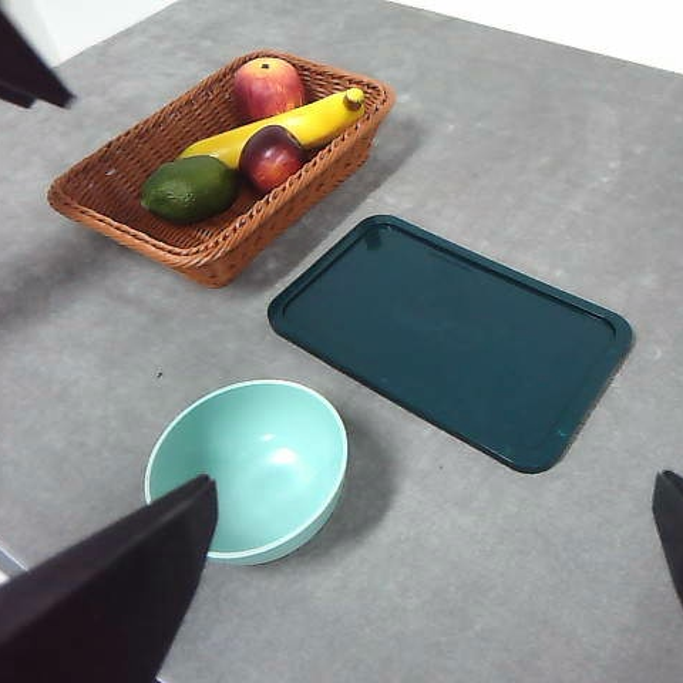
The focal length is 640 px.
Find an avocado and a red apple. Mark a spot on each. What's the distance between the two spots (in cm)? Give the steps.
Avocado: pixel (188, 185), depth ≈ 57.8 cm
Red apple: pixel (266, 84), depth ≈ 65.6 cm
Gap across the image ≈ 13.1 cm
Depth gap = 65.6 - 57.8 = 7.8 cm
Distance = sqrt(gap across the image^2 + depth gap^2) = sqrt(13.1^2 + 7.8^2) = 15.2 cm
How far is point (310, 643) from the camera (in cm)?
37.5
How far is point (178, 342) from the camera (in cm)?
52.4
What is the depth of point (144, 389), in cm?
49.6
